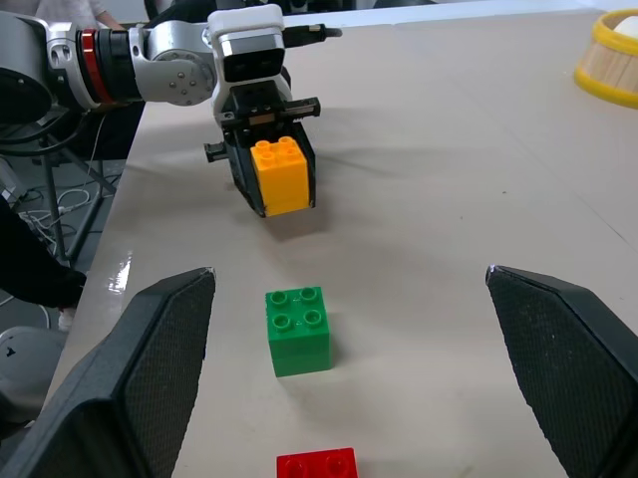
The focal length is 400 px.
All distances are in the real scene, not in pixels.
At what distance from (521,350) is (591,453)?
0.079 feet

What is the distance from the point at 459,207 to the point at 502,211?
33 millimetres

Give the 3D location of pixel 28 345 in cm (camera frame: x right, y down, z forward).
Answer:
(-27.3, 10.1, 37.1)

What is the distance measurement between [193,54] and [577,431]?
33.7cm

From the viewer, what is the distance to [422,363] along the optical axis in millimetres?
211

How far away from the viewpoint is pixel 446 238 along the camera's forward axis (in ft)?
0.921

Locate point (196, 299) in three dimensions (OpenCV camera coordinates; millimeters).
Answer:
(-26, 13, 87)

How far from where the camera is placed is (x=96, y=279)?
27.3cm

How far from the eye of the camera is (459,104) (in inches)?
17.58

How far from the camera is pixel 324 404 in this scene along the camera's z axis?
19.9 cm

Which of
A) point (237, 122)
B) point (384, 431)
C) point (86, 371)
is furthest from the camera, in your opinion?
point (237, 122)

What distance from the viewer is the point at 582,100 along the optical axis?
1.468ft

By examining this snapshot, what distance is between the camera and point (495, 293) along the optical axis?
9.8 cm

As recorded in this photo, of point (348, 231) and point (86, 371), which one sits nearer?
point (86, 371)

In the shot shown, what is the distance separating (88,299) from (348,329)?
6.85 inches

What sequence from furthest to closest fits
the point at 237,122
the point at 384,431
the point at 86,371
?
the point at 237,122
the point at 384,431
the point at 86,371

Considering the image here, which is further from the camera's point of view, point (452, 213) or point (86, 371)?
point (452, 213)

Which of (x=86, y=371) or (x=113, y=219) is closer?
(x=86, y=371)

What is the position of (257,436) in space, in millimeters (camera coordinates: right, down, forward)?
(-27, 96, 190)

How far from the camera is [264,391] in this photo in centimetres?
20.5

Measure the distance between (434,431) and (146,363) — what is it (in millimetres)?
164

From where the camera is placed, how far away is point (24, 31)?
0.288 meters
